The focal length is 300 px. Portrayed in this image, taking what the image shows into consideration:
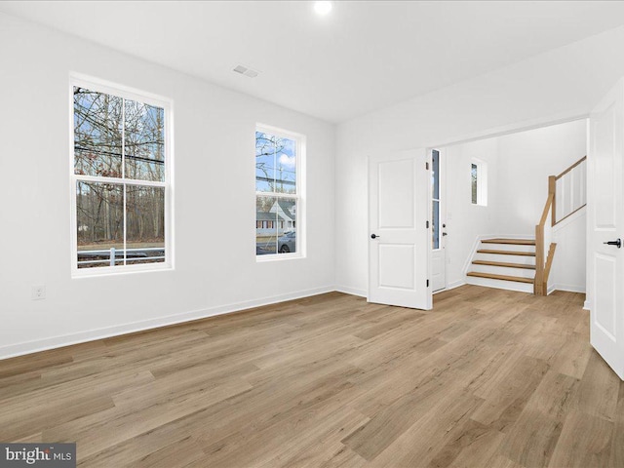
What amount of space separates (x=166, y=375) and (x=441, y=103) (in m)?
4.07

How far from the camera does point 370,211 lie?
14.5 feet

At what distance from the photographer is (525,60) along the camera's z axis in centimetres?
313

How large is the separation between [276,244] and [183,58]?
2504 millimetres

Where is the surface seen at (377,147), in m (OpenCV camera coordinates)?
(0.98, -1.28, 4.51)

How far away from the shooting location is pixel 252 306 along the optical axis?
158 inches

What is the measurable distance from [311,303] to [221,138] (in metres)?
2.47

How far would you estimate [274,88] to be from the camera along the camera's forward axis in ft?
12.3

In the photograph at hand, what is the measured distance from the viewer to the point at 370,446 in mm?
1465

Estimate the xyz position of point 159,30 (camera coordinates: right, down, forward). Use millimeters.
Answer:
(-1337, -1781, 2660)

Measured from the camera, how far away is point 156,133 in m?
3.35

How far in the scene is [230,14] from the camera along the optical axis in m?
2.45

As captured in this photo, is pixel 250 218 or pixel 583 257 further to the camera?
pixel 583 257

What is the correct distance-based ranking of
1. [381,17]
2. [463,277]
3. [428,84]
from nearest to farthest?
[381,17]
[428,84]
[463,277]

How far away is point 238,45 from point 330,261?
10.9 ft

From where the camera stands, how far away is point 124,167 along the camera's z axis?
3.12 meters

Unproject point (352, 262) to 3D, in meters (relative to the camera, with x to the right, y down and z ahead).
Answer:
(0.66, 0.47, 4.92)

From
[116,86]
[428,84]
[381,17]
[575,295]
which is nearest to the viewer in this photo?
[381,17]

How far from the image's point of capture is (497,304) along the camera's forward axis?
4.16 m

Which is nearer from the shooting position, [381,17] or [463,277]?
[381,17]

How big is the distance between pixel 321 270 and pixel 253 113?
2.55 meters

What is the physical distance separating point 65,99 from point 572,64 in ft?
15.3

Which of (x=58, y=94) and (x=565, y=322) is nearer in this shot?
(x=58, y=94)
